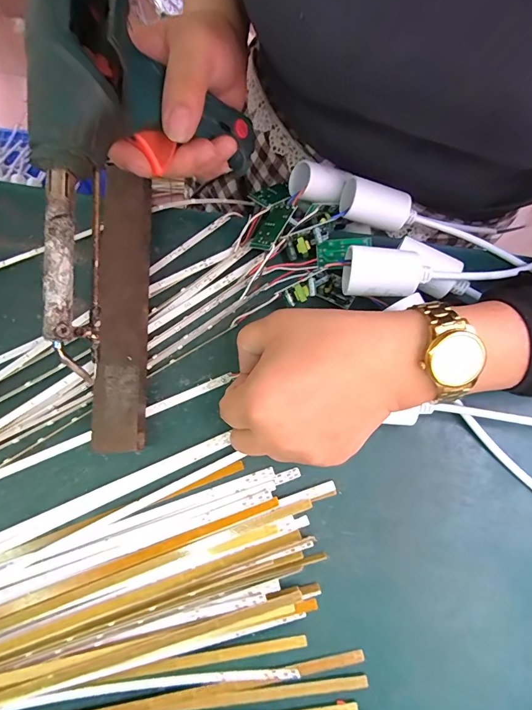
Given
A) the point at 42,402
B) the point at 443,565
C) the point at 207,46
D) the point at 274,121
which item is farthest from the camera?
the point at 274,121

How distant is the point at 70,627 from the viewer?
223mm

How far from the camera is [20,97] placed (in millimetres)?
1320

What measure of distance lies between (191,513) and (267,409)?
0.103 meters

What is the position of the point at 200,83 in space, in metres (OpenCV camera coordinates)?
(-0.037, -0.152, 0.213)

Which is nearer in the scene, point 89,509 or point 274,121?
point 89,509

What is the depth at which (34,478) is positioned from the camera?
254 mm

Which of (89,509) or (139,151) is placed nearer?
(139,151)

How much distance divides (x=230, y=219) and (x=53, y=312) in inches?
6.01

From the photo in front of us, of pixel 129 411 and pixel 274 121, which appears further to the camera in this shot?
pixel 274 121

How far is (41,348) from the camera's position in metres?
0.267

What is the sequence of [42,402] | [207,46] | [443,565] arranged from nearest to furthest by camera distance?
1. [207,46]
2. [443,565]
3. [42,402]

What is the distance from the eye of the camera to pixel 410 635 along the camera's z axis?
8.81 inches

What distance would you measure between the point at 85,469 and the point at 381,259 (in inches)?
9.32

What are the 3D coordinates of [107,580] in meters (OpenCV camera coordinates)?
(-0.098, 0.139, 0.231)

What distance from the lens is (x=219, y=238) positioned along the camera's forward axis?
288 millimetres

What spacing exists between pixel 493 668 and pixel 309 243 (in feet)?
0.951

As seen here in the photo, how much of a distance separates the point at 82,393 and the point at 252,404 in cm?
13.9

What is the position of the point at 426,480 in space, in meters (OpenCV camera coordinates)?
(0.106, 0.083, 0.246)

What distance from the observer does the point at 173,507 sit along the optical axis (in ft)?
0.800

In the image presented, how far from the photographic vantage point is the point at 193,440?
0.254 m

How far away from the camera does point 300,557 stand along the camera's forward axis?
232 millimetres
